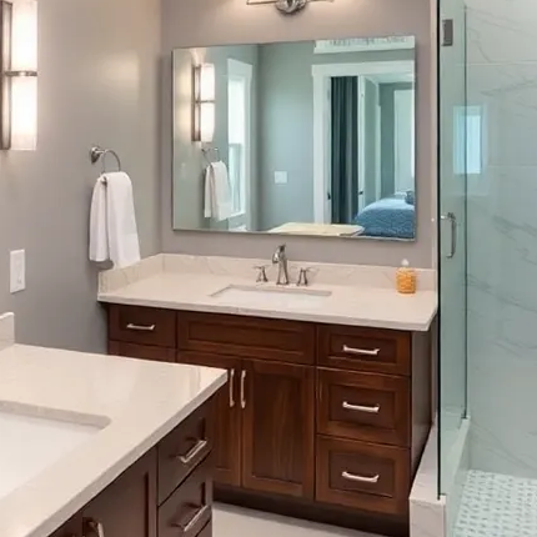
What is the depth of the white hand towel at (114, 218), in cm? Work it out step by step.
Edges: (114, 171), (114, 267)
Real span: about 36.3 cm
Span in pixels = 267 - 171 = 96 px
Focal length: about 820 px
Distance = focal length * real span / span in pixels = 820 * 36.3 / 96 = 310.1 cm
